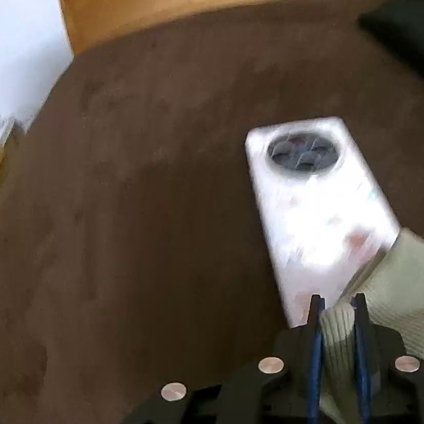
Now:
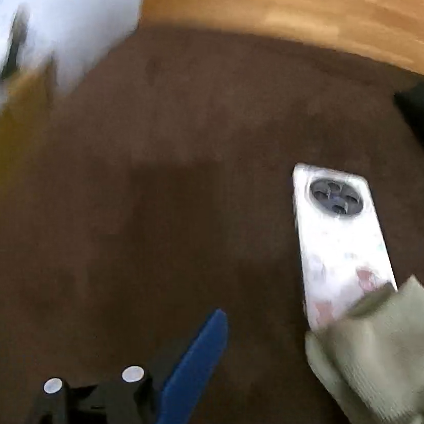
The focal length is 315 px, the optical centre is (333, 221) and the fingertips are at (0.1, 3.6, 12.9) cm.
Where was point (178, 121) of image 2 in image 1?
[116, 136]
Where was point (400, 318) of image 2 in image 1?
[392, 295]
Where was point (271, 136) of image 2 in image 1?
[217, 111]
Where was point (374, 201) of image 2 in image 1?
[355, 140]
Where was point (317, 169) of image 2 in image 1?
[275, 128]
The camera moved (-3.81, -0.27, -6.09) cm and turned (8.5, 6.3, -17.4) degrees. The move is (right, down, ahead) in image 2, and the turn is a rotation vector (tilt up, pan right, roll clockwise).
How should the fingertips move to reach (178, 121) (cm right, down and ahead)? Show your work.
Match in image 1: (116, 136)
Lens distortion: too large to triangulate
Estimated depth: about 28.3 cm
Right of the camera: about -15.9 cm
Down from the camera: about -10.3 cm
From the fingertips = (right, down, depth) - fingertips = (-15.9, -10.3, 28.3) - (0.1, 3.6, 12.9) = (-16.0, -13.9, 15.4) cm
Between the fingers? no
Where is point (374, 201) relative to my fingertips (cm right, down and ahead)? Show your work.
Match in image 1: (355, 140)
Lens distortion: small
With the camera's turn undone = (355, 140) rotated by (-8.5, -6.3, 17.4) degrees = (336, 193)
Disparity in x = 336 - 374 = -38 px
Pixels from centre = 336 - 333 = 3 px
Depth = (focal length * move right - pixels from centre * move ahead) / disparity = (315 * (-3.81) - 3 * (-6.09)) / (-38) = (-1200.15 - (-18.27)) / (-38) = -1181.88 / (-38) = 31.1 cm
Right of the camera = (x - centre x) * depth / focal length = (374 - 333) * 31.1 / 315 = 4.0 cm
Down from the camera = (y - centre y) * depth / focal length = (201 - 221) * 31.1 / 315 = -2.0 cm
From the fingertips = (right, down, depth) - fingertips = (4.0, -2.0, 31.1) - (0.1, 3.6, 12.9) = (3.9, -5.6, 18.2) cm
Between the fingers? no
